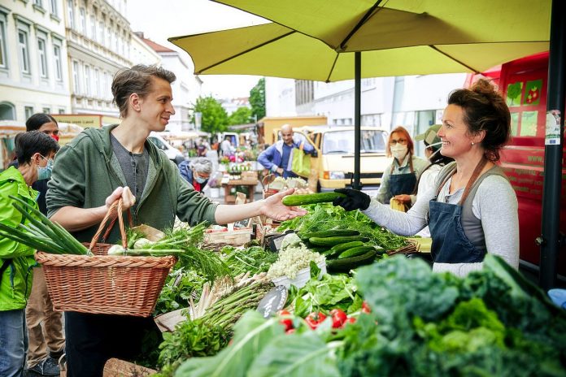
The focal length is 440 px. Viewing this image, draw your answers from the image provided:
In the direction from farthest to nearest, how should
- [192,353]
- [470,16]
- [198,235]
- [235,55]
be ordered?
[235,55], [470,16], [198,235], [192,353]

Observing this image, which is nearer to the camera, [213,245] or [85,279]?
[85,279]

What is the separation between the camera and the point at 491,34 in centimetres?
355

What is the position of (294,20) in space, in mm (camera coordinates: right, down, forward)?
(83, -1189, 3109)

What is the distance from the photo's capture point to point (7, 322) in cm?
329

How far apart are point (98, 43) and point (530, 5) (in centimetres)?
4078

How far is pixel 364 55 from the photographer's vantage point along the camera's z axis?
210 inches

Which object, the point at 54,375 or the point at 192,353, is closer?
the point at 192,353

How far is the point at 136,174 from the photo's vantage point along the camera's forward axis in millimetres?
2848

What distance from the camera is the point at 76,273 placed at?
206 cm

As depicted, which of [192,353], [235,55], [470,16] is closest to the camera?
[192,353]

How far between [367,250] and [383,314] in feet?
7.51

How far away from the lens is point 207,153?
3881 cm

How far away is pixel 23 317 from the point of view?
11.3 ft

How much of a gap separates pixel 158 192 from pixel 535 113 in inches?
162

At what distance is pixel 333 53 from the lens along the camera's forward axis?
17.4 ft

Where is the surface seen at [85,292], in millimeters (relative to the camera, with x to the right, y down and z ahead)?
(-933, 491, 2078)

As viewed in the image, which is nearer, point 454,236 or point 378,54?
point 454,236

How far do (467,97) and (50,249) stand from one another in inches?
103

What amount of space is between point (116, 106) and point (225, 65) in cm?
263

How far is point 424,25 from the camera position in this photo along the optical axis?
3457 mm

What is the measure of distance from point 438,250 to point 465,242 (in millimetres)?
246

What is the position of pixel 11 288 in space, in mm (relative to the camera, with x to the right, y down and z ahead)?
(-1996, 739, 3232)
